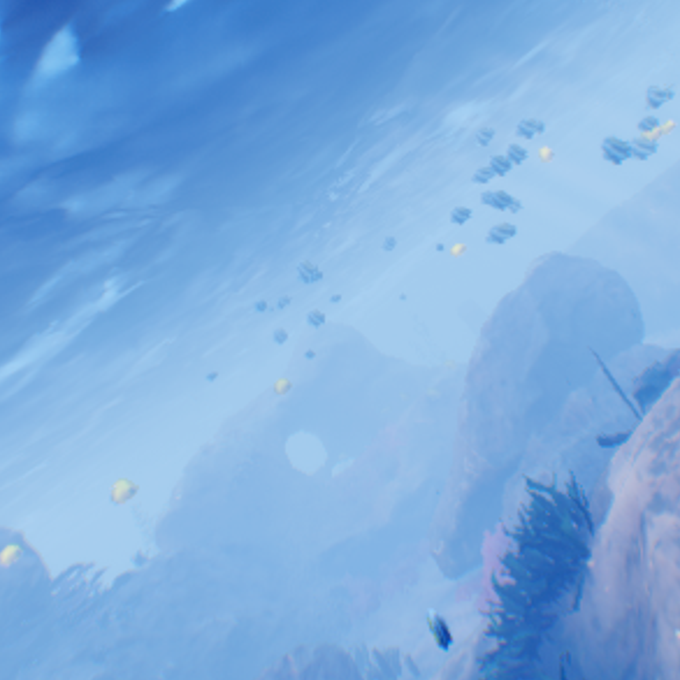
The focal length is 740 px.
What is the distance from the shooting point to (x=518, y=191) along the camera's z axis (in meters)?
75.9

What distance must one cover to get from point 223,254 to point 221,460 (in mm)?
9549

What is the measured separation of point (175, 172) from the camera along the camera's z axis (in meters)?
17.2

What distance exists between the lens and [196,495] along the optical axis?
103 ft

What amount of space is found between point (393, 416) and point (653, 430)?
2618 cm

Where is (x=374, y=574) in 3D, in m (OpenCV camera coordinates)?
(1.30, 8.15, 29.57)

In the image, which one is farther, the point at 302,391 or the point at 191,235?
the point at 302,391

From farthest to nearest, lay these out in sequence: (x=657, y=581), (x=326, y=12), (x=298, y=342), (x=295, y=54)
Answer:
(x=298, y=342) > (x=295, y=54) > (x=326, y=12) > (x=657, y=581)

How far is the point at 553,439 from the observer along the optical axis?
66.0 feet

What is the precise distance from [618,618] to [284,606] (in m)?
17.6

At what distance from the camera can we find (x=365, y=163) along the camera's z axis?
27.3 m

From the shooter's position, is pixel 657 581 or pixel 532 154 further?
pixel 532 154

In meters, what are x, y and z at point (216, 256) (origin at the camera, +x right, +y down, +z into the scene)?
(-4.29, -3.10, 25.98)

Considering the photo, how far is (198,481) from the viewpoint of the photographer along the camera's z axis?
31458 mm

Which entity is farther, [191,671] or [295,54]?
[191,671]

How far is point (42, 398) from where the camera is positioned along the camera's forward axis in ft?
93.1

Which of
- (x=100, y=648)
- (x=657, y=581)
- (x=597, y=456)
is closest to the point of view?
(x=657, y=581)

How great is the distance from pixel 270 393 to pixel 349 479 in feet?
18.2

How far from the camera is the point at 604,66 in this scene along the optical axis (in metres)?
41.7

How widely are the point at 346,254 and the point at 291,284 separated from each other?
4507mm

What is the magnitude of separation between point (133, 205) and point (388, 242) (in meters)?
7.46

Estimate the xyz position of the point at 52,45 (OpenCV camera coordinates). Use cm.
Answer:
(-423, -434, 1032)

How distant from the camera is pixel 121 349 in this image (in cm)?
2929
